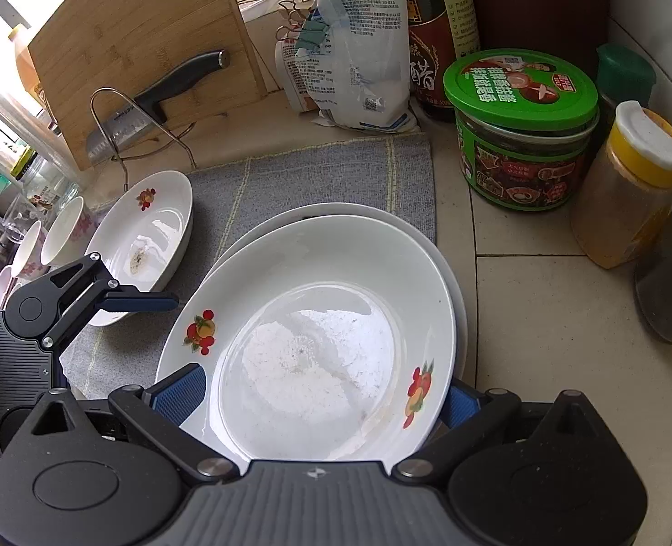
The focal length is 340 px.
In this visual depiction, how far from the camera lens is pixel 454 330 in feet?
0.385

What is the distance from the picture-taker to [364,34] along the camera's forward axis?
0.665 ft

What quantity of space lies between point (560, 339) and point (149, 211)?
1.315 ft

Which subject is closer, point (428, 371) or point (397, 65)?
point (428, 371)

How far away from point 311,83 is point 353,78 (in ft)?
0.149

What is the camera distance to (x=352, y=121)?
0.277 m

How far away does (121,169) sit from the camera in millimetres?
456

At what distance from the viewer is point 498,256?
200 mm

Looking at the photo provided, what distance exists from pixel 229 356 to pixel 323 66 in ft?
0.777

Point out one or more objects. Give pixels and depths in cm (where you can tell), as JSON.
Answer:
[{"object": "spice jar", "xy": [623, 187]}, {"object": "bag", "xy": [359, 54], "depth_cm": 21.9}, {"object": "knife", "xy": [180, 77], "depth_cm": 26.1}, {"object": "lidded jar", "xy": [523, 128], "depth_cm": 14.5}, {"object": "cloth mat", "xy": [327, 178], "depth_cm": 27.5}, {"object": "cutting board", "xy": [144, 54], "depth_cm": 26.4}]

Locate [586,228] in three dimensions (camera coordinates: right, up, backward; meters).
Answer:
(0.158, 0.030, -0.170)

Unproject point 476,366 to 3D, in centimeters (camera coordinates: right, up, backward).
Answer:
(8.0, -5.2, -17.6)

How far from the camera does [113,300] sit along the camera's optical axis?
0.611ft

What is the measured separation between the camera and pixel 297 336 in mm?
178

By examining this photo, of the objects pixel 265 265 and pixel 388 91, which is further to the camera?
pixel 388 91

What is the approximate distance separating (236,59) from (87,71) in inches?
8.81

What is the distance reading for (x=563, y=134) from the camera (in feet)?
0.459

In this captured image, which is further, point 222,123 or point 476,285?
point 222,123
